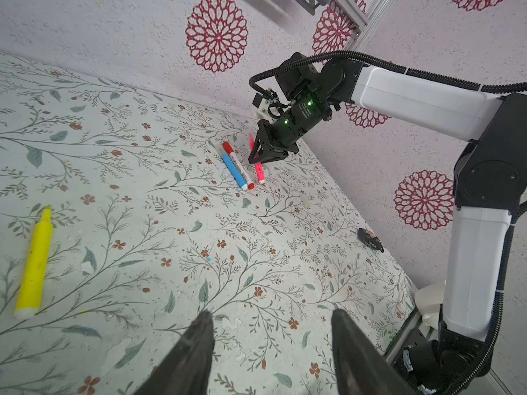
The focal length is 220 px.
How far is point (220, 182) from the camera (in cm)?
47.9
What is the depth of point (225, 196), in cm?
46.1
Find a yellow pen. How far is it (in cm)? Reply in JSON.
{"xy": [31, 291], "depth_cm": 21.4}
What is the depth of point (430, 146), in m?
0.66
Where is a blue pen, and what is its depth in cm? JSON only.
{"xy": [233, 169], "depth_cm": 51.6}
